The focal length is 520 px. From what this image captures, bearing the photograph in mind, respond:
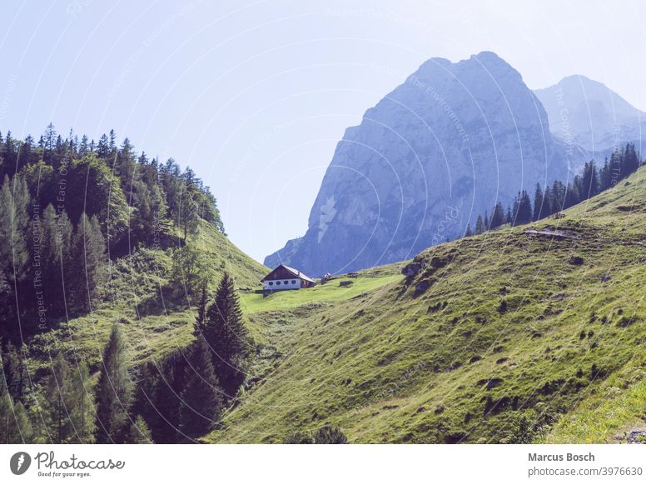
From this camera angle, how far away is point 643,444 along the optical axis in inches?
821

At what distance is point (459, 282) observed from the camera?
71068 millimetres

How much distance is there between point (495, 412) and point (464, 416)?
96.9 inches

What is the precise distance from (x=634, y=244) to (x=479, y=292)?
2399cm

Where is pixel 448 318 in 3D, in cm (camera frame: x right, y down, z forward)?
(1493, 908, 6231)

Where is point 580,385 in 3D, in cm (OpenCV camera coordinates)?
(1863, 1033, 3775)

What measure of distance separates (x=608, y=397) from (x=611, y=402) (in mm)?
2458

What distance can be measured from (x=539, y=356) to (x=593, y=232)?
4136cm

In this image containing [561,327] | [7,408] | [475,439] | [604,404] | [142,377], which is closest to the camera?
[604,404]

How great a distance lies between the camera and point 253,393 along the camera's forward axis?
2805 inches

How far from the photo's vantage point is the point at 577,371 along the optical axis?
3950 centimetres

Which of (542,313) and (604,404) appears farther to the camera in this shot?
(542,313)

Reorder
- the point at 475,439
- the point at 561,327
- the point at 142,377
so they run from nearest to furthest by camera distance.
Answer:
the point at 475,439
the point at 561,327
the point at 142,377

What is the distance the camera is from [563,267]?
6774cm

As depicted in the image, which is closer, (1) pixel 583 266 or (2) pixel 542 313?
(2) pixel 542 313

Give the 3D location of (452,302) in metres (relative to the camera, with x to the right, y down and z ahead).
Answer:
(16.35, 7.62, 66.02)

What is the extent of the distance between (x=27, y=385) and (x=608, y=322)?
77.4m

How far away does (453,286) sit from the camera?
233 feet

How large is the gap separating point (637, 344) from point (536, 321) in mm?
16444

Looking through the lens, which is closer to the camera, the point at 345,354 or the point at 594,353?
the point at 594,353

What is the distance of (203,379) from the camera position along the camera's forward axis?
233ft

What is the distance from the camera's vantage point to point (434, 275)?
77956mm

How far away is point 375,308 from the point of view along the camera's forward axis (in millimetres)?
79012
